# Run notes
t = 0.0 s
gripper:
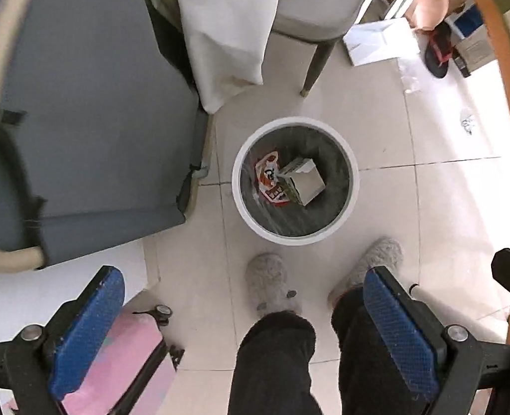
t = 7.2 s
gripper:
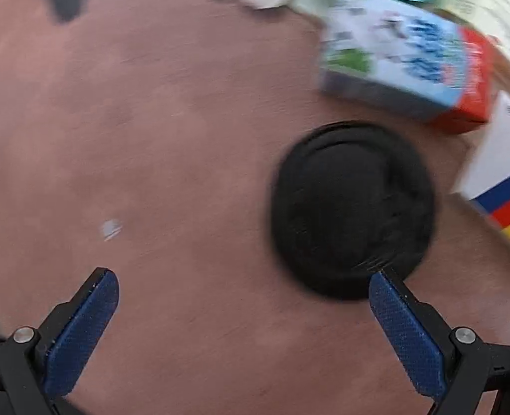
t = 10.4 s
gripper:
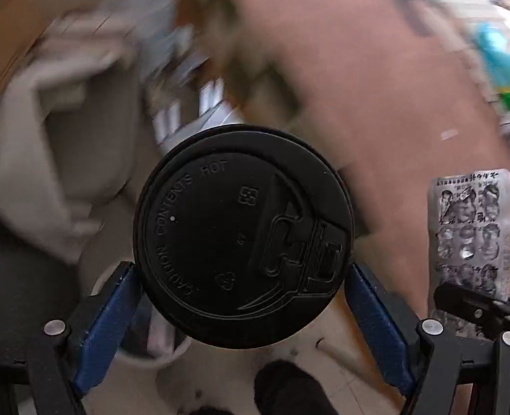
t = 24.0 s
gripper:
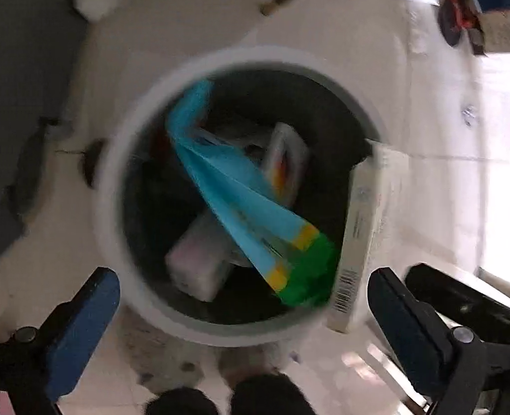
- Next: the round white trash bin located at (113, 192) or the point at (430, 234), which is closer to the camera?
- the round white trash bin located at (113, 192)
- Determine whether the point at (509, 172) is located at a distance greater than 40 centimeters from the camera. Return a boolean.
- true
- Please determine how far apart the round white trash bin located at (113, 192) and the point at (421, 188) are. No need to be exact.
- about 66 centimeters
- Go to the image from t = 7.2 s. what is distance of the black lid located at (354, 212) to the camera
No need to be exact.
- about 15 centimeters
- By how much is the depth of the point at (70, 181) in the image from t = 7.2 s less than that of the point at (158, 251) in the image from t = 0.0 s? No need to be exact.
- 68 centimeters
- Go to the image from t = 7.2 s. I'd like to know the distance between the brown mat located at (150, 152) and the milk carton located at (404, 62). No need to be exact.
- about 15 centimeters
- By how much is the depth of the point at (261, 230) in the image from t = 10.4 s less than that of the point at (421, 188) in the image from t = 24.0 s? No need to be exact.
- 53 centimeters
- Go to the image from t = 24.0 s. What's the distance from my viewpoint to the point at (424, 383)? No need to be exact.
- about 7 centimeters
